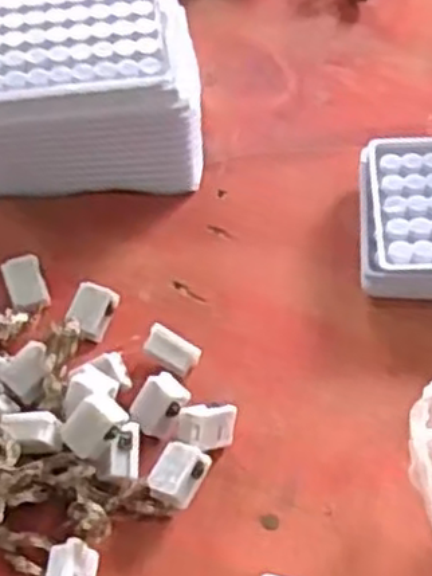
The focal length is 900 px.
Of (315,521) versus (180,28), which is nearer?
(315,521)

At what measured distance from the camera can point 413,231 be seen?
18.68 inches

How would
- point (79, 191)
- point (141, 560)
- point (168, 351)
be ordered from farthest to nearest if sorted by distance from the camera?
point (79, 191) > point (168, 351) > point (141, 560)

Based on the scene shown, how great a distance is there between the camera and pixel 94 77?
485 mm

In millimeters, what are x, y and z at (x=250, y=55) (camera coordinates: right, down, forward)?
(23, -149, 608)

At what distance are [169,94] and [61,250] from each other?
0.339ft

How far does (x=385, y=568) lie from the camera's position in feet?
1.276

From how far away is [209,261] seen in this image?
1.649 ft

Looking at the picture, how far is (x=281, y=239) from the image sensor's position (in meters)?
0.512

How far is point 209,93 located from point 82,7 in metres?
0.099

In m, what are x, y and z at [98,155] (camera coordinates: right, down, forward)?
(-0.064, -0.072, 0.510)

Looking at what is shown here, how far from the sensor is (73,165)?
51.4cm

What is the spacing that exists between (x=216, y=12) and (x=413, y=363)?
11.76 inches

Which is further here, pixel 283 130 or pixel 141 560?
pixel 283 130

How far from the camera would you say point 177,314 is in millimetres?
476

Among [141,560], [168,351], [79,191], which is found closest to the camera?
[141,560]

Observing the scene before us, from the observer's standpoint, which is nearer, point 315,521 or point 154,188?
point 315,521

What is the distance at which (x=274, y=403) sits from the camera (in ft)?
1.448

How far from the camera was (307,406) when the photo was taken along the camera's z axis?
1.444 ft

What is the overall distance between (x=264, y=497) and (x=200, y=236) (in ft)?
0.545

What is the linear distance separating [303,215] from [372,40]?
0.163 meters

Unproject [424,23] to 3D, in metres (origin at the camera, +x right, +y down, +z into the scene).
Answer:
(0.141, -0.176, 0.624)

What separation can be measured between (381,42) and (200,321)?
0.843ft
